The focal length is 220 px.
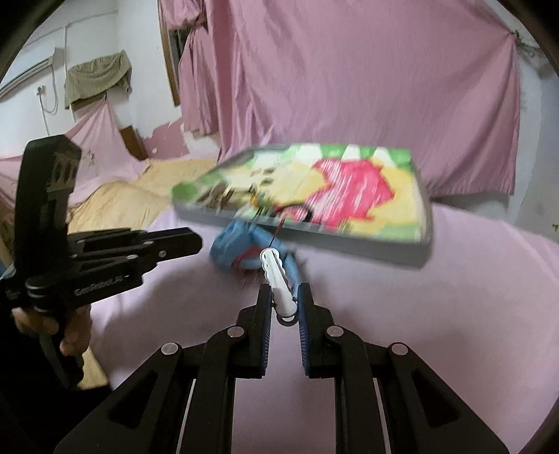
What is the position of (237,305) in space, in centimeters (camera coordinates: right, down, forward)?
(-3.9, 6.4, 18.7)

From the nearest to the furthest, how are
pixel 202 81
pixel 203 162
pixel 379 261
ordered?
pixel 379 261 < pixel 202 81 < pixel 203 162

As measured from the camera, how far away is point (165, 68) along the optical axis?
122.5 centimetres

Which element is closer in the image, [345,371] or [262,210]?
[345,371]

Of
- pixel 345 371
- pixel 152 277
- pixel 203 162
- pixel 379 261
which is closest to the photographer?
pixel 345 371

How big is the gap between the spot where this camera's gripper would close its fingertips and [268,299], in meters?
0.028

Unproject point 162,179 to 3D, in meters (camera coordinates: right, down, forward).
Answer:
(-0.953, -0.454, 1.498)

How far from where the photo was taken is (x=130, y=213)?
100.6 cm

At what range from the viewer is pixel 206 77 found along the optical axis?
113.1 cm

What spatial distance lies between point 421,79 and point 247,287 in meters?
1.013

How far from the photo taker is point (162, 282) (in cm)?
21.9

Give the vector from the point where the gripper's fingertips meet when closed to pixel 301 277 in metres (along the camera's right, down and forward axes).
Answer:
(0.018, 0.004, 0.073)

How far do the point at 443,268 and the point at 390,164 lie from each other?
0.223 meters

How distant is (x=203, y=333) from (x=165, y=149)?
2.275 meters

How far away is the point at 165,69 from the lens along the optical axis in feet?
4.032

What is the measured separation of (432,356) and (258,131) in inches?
40.67

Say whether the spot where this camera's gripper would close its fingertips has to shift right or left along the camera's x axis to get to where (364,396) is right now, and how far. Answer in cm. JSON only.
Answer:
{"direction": "right", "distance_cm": 2.3}

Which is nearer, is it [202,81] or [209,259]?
[209,259]

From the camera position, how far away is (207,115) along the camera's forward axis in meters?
1.280

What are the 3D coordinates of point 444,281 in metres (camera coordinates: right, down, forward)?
(0.162, 0.046, 0.165)

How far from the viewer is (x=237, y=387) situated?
128 millimetres

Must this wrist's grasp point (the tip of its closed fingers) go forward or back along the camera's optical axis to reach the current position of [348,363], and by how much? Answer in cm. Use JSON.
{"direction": "back", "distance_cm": 7.0}

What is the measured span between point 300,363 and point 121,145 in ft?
8.553

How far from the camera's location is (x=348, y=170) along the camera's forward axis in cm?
35.3

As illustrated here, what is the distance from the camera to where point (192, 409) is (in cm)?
4.0

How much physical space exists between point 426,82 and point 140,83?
240.3 cm

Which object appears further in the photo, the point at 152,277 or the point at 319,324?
the point at 152,277
